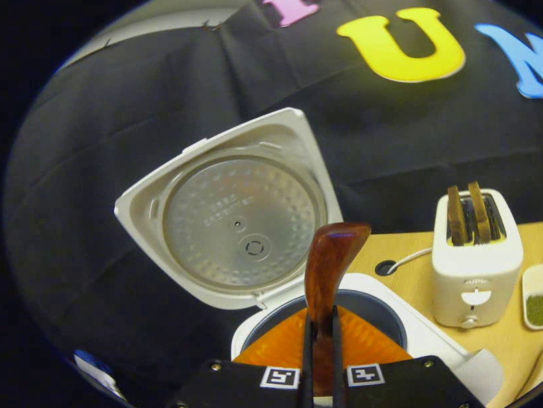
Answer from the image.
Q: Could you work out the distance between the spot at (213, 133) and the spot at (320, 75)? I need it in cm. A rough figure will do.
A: Estimated: 43 cm.
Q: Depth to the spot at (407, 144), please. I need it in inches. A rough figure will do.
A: Roughly 19 in from the viewpoint.
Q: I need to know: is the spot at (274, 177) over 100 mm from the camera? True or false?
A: true
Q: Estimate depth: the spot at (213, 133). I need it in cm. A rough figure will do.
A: Around 73 cm.
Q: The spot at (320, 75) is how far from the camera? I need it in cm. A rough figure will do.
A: 54 cm from the camera.
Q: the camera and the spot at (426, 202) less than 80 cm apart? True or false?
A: true
